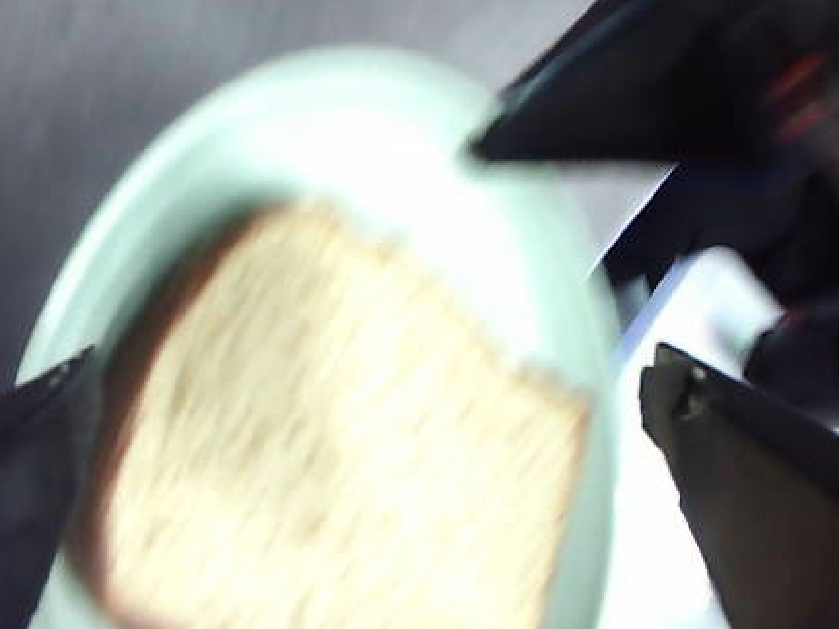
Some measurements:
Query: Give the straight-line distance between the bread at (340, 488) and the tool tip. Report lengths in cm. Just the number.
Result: 4.4
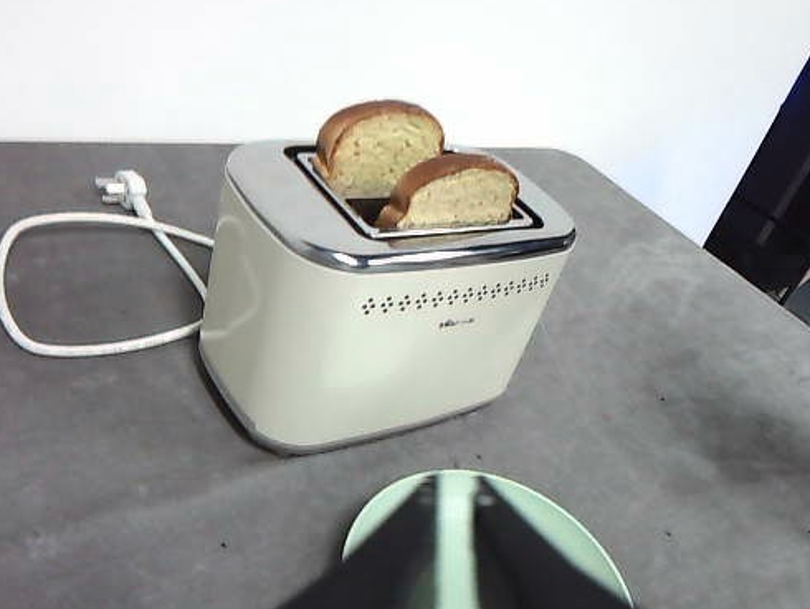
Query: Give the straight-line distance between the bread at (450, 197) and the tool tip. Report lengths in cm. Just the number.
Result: 38.3
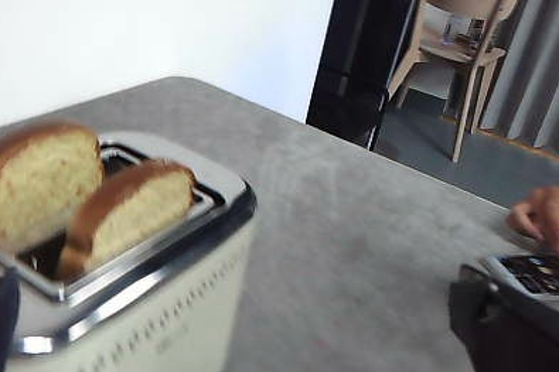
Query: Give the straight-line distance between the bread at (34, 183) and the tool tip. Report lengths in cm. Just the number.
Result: 31.7
